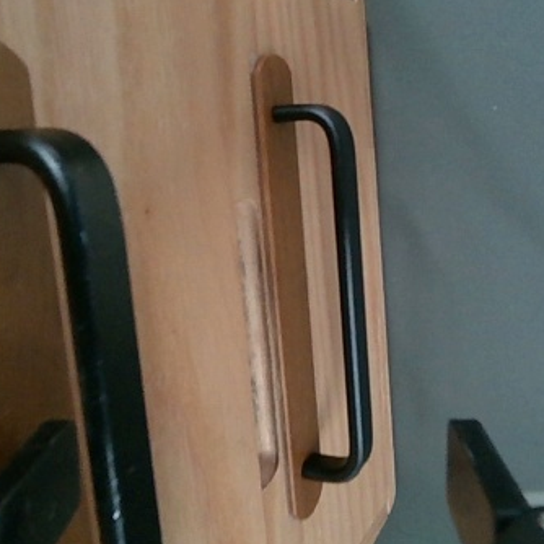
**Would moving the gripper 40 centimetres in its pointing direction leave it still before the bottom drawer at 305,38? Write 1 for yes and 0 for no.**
0

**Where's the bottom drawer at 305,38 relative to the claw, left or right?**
right

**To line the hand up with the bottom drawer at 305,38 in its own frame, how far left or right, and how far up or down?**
1.3 centimetres to the right, then 11.8 centimetres up

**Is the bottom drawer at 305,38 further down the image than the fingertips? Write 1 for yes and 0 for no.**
0

